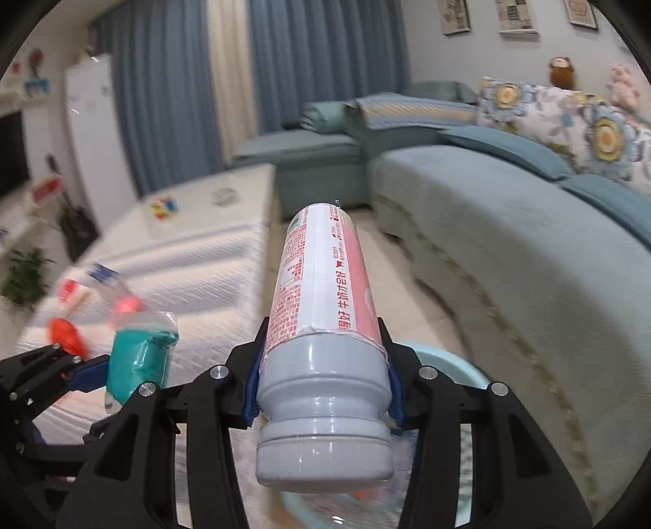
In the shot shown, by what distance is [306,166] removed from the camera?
3.990ft

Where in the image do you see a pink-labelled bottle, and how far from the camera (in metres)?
[322, 326], 0.078 metres

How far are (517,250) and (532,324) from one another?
0.156m

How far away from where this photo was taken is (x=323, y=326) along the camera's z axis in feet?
0.256

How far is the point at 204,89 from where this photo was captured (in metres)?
1.632

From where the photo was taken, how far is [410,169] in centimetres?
79.6

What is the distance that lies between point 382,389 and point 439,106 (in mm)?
1367

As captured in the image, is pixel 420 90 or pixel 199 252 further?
pixel 420 90

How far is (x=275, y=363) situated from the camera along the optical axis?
0.072m

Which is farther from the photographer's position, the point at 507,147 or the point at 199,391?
the point at 507,147

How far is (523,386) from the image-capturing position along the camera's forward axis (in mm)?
390

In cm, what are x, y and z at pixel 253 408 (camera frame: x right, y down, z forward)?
(-2.3, 4.6, 6.9)

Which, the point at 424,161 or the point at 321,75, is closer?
the point at 424,161

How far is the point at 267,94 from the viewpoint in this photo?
1.821 meters

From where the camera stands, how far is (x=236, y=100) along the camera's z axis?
180.0 centimetres

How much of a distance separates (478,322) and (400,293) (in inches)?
13.58

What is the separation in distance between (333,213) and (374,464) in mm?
140

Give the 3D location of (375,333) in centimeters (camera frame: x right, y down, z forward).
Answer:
(1.8, 2.4, 8.5)
